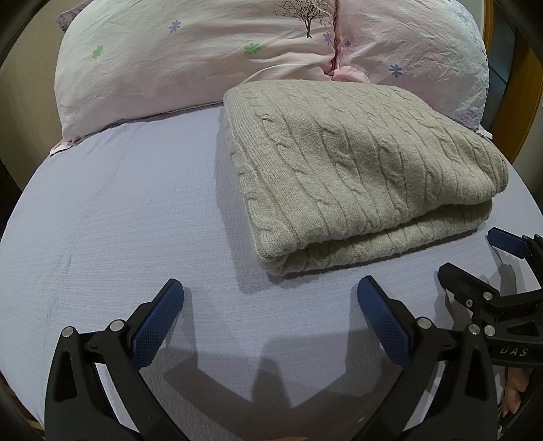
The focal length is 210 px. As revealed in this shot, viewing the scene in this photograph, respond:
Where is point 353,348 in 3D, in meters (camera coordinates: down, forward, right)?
(0.069, 0.092, 0.045)

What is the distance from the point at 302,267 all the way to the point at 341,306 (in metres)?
0.032

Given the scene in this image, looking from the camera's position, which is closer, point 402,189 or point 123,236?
point 402,189

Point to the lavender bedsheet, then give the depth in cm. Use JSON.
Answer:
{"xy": [112, 221], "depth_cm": 14.0}

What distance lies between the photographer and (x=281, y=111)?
0.109 metres

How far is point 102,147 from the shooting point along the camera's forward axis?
21.3 cm

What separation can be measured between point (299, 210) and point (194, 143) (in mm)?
157

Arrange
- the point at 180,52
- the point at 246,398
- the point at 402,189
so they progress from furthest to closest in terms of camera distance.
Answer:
the point at 180,52 → the point at 402,189 → the point at 246,398

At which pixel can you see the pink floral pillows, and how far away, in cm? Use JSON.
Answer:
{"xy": [190, 61], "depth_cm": 20.2}

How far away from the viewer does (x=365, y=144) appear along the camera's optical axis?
3.90 inches

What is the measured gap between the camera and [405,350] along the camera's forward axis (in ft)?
0.178

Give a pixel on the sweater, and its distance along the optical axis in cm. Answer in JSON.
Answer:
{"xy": [360, 170], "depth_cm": 10.5}

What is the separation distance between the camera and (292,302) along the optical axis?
10.9 centimetres

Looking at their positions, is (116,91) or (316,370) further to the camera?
(116,91)

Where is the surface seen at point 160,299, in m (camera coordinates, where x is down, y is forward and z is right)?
(0.037, 0.084, -0.052)

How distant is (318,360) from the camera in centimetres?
8.9

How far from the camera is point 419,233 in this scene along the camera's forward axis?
0.381ft

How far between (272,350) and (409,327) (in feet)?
0.222

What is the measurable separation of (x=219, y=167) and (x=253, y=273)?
99 millimetres

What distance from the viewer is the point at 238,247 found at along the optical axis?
128mm
